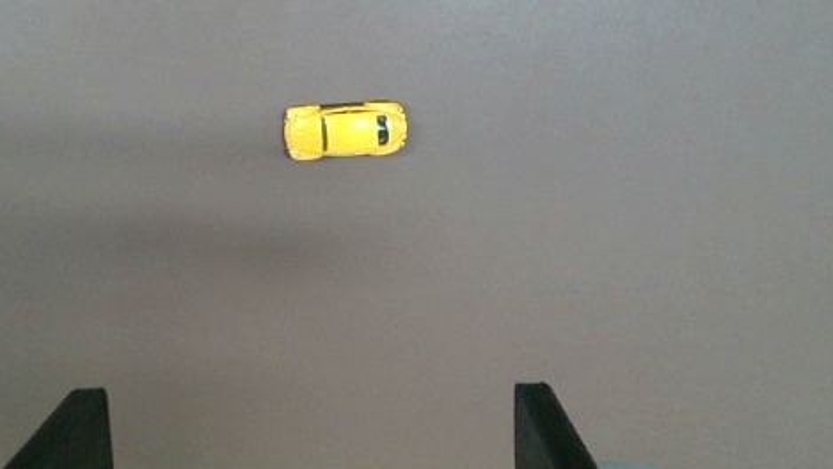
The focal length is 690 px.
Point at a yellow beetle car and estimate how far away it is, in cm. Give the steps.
Position in the image: (361, 128)
Opposite edges: (284, 133), (405, 126)
Size in the image = sqrt((405 - 284)**2 + (133 - 126)**2) = 121 px
Actual size ~ 10.2 cm
Depth = focal length * actual size / size in the image = 690 * 10.2 / 121 = 58.2 cm
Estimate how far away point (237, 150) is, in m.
0.625
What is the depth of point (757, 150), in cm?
59.6
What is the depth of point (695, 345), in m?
0.624
